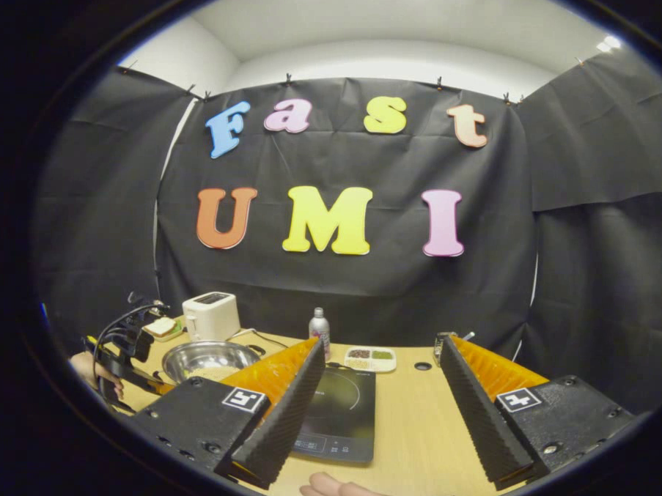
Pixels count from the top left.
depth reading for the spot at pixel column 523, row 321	0.712 metres.
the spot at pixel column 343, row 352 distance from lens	0.721 metres.
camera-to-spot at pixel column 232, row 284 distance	0.982 metres.
